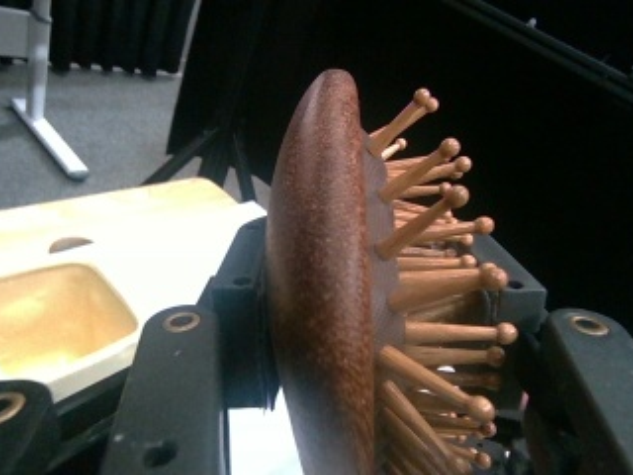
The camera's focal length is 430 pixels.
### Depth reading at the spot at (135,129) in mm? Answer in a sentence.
From the look of it, the spot at (135,129) is 1873 mm from the camera.

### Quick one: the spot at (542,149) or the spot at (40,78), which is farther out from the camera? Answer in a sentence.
Between the spot at (40,78) and the spot at (542,149), the more distant from the lens is the spot at (40,78).

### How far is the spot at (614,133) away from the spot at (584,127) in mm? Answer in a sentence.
The straight-line distance between the spot at (614,133) and the spot at (584,127) is 57 mm.

